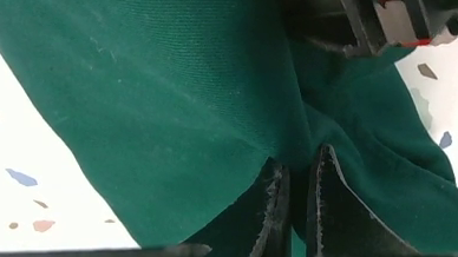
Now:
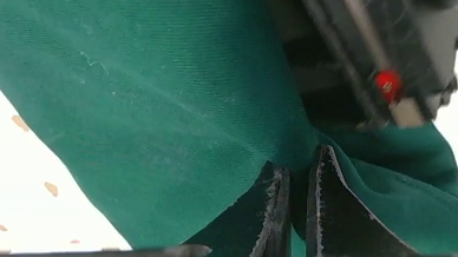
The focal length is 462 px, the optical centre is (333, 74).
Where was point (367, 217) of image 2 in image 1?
on the gripper
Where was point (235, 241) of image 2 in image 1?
on the gripper
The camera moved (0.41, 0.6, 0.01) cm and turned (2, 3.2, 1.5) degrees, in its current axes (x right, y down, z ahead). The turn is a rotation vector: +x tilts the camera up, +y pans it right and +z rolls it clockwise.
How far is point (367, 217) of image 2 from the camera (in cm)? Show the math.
In image 1: it moves with the camera, so can't triangulate
Depth by eye ≈ 8.8 cm
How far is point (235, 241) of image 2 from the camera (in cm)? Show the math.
In image 1: it moves with the camera, so can't triangulate
Depth by eye ≈ 7.6 cm
